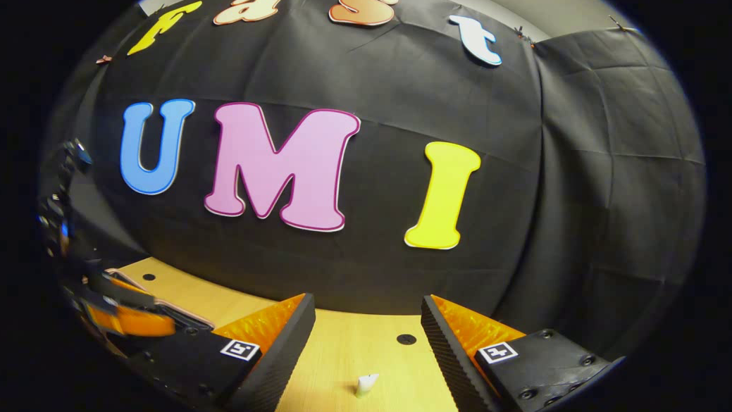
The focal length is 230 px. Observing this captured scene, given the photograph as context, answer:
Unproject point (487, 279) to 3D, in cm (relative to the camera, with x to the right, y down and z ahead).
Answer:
(40.4, 28.3, 63.9)

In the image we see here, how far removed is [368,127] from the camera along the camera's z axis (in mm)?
496

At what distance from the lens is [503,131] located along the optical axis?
56.4 cm

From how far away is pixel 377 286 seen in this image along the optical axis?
588mm

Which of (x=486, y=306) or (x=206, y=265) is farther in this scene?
(x=486, y=306)

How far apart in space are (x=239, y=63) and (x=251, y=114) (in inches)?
7.64

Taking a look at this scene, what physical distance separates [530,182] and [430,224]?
41.8cm

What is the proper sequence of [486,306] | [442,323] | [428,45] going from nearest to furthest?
[442,323]
[428,45]
[486,306]

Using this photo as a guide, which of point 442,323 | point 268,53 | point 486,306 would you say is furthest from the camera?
point 486,306

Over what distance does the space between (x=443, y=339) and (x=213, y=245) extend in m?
0.622

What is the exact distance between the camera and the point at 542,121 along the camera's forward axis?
595 millimetres

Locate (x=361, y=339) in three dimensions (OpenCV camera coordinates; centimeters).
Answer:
(-1.3, 41.3, 51.6)

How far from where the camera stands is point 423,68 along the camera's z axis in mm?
499

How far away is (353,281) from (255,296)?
0.342 m

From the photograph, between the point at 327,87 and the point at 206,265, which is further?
the point at 206,265

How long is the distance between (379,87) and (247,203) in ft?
1.492

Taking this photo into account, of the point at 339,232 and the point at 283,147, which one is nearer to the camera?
the point at 283,147

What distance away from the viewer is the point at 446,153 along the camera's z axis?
0.535m

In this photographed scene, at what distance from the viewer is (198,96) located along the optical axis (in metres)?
0.401

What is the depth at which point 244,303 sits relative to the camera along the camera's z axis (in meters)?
0.568

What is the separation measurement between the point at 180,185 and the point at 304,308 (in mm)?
568

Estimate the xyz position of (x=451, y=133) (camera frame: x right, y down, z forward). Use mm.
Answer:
(226, -215, 534)

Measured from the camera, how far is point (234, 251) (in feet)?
1.703
